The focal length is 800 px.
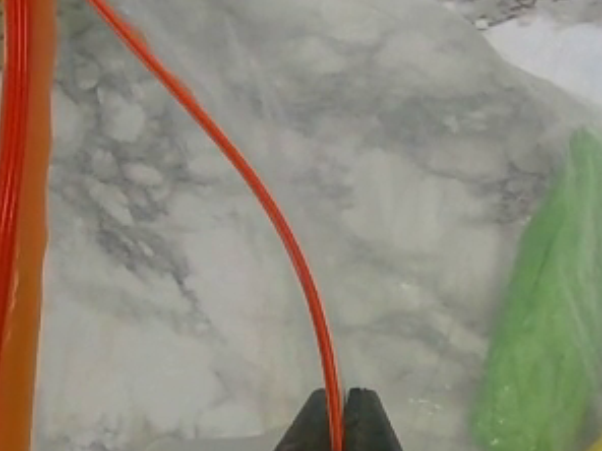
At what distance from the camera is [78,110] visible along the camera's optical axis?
1.457 ft

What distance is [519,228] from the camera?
332 mm

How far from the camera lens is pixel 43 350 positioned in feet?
1.372

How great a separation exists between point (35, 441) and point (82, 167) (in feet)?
0.469

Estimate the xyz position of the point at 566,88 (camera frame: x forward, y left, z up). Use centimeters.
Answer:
(33.8, -11.3, 5.9)

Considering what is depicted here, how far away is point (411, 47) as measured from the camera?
37.2 cm

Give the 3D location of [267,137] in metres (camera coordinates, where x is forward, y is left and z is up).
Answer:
(0.393, 0.015, 0.042)

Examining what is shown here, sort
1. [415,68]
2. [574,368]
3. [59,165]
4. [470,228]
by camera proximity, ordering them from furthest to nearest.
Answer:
[59,165] > [415,68] > [470,228] > [574,368]

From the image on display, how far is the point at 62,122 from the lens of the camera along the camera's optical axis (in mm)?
447

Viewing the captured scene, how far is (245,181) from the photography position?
1.284ft

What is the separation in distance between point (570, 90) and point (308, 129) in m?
0.121

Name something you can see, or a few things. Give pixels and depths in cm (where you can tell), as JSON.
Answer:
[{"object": "zipper", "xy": [9, 218]}, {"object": "zip-top bag", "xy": [334, 157], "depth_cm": 37.5}]

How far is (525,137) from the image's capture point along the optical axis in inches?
13.39

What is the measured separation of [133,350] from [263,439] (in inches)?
3.27

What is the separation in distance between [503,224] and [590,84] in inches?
2.75

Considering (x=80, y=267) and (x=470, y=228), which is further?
(x=80, y=267)

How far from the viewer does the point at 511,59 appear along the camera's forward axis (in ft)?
1.152

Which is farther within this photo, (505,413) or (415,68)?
(415,68)
